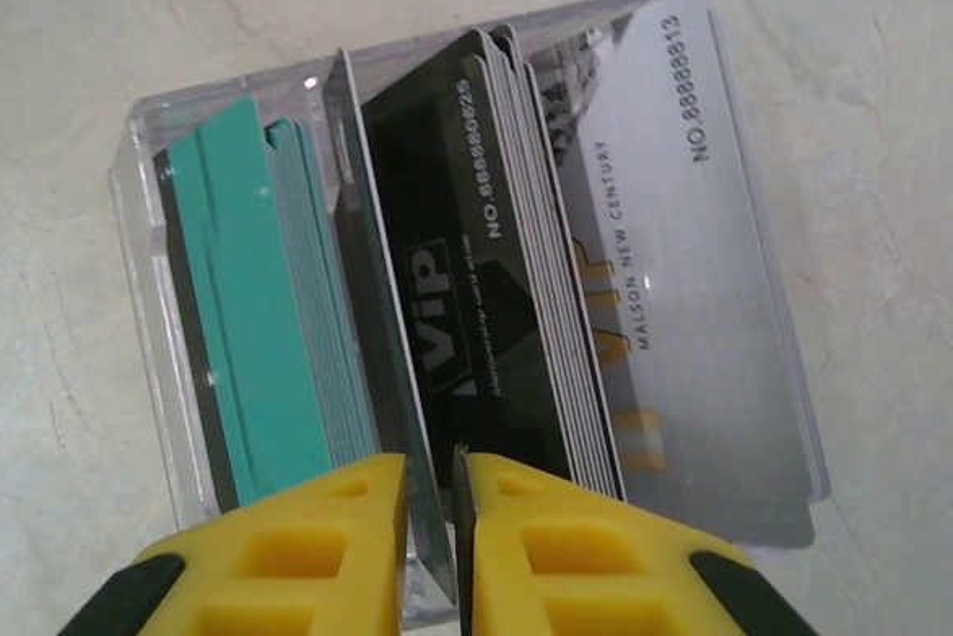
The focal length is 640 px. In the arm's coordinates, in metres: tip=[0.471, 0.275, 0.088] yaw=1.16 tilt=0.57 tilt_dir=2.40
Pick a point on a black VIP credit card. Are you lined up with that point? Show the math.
Black VIP credit card: at (449, 278)
Where the gripper would land: (377, 408)
Error right in the picture ≈ 0.007 m
Error up in the picture ≈ 0.031 m
Picture right, in the arm's axes = (cos(yaw), sin(yaw)) = (cos(1.16), sin(1.16)) = (0.399, 0.917)
Picture up, in the arm's axes = (-sin(yaw), cos(yaw)) = (-0.917, 0.399)
Move = error right × picture right + error up × picture up = 0.007 × (0.399, 0.917) + 0.031 × (-0.917, 0.399) = (-0.026, 0.019) m
New position = tip + move = (0.471, 0.275) + (-0.026, 0.019) = (0.445, 0.294) m
Length of the move = √((-0.026)² + 0.019²) = 0.032 m
Lined up (within 0.02 m)? 0.032 ≥ 0.02, so no
